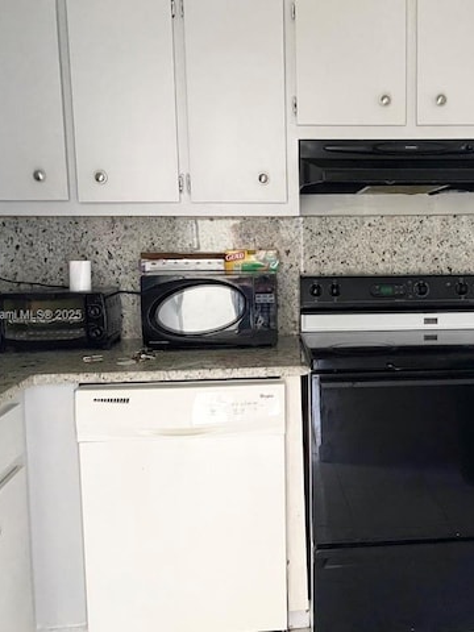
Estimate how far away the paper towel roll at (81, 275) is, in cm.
222.9
